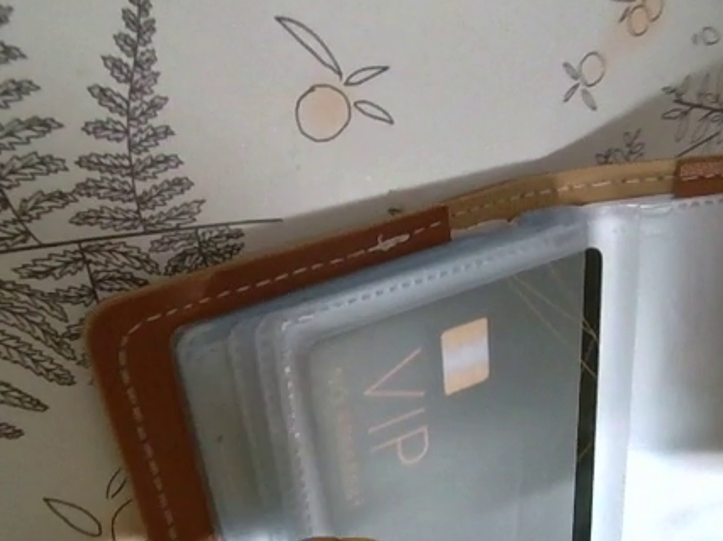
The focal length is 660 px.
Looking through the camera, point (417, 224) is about 10.5 cm away.
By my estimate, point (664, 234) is 11.5 cm from the camera.
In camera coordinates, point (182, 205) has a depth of 8.8 cm.
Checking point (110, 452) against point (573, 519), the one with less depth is point (110, 452).
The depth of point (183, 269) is 9.0 cm.
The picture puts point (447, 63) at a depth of 10.4 cm.
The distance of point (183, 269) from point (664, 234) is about 8.0 cm.
